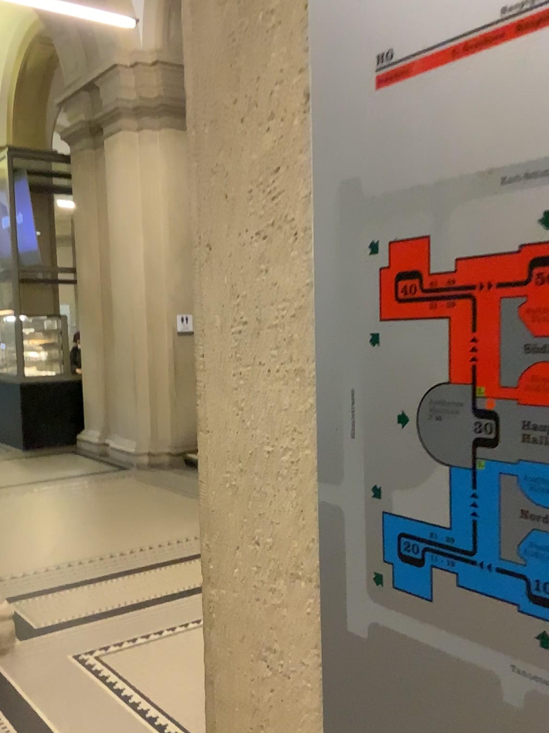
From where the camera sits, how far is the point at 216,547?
741 mm

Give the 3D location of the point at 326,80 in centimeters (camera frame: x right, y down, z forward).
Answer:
(4, -21, 57)

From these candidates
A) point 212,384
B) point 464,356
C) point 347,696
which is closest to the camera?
point 464,356

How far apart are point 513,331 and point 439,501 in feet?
0.42

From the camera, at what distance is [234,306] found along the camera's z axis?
0.70 meters

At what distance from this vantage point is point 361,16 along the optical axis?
0.54 m

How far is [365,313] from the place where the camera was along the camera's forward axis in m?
0.55

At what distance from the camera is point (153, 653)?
3674 millimetres

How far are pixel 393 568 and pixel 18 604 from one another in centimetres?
425

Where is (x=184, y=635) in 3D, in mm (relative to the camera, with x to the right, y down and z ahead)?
(-465, 1395, 3862)

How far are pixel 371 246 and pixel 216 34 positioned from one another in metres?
0.30

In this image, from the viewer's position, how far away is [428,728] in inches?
20.5

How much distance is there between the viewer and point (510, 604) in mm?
457

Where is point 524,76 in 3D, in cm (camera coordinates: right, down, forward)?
(14, -16, 44)

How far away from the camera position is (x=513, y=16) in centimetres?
44

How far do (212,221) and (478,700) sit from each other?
1.53 feet

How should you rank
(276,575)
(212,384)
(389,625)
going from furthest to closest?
1. (212,384)
2. (276,575)
3. (389,625)

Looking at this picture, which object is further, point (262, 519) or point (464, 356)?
point (262, 519)

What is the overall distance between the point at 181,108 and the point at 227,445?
0.56 metres

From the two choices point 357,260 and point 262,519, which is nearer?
point 357,260

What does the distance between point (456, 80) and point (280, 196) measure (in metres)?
0.20

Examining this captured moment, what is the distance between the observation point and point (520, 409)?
0.45 metres
